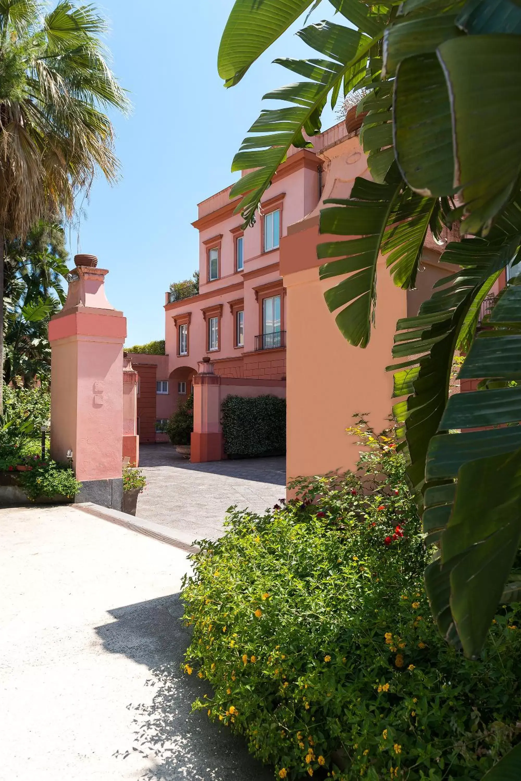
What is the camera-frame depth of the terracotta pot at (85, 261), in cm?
847.7
